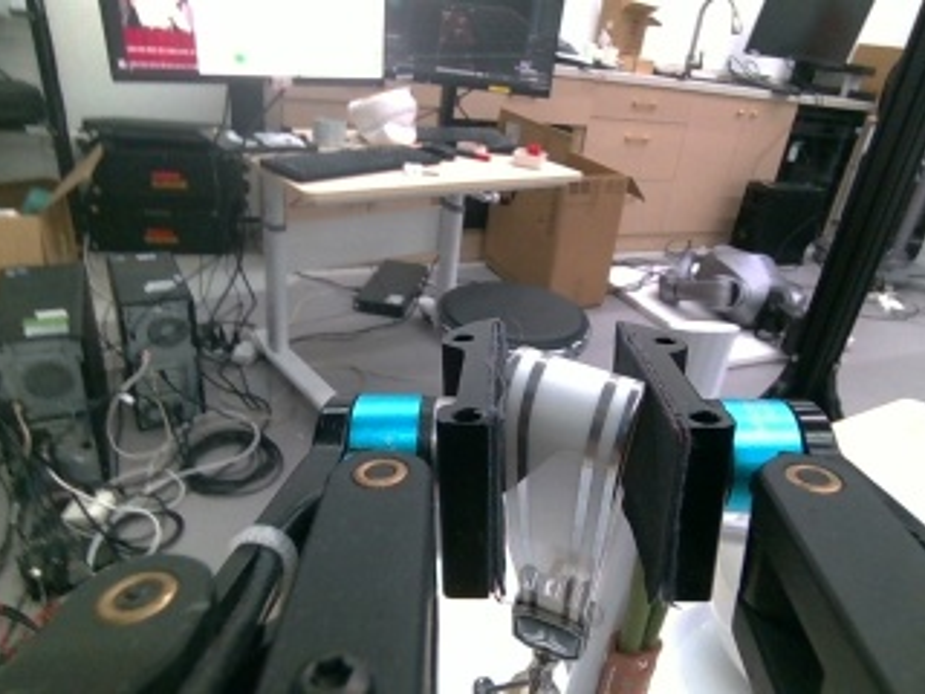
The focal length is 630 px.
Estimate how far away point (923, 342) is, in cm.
262.5
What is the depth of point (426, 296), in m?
2.346
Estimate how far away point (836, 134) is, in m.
3.524
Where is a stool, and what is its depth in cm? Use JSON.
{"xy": [541, 316], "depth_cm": 128.8}
